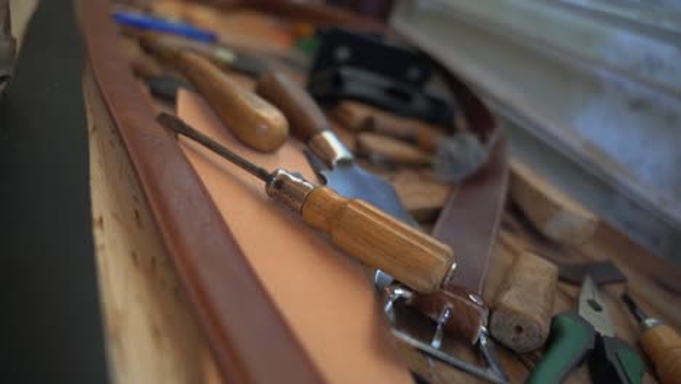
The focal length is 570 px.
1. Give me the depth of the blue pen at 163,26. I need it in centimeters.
Relative to the camera, the blue pen at 163,26 sits at a depth of 57.7 cm.
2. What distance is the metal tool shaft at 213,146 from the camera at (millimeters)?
The distance between the lens and the metal tool shaft at 213,146 is 316 mm.
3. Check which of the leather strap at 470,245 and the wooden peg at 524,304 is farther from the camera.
Comparing the leather strap at 470,245 with the wooden peg at 524,304, the object at greater depth is the leather strap.
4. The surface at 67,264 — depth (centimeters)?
The surface at 67,264 lies at roughly 24.3 cm from the camera.
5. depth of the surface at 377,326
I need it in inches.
From where the picture was taken, the surface at 377,326 is about 10.2 in away.
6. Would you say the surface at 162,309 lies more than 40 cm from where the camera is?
no
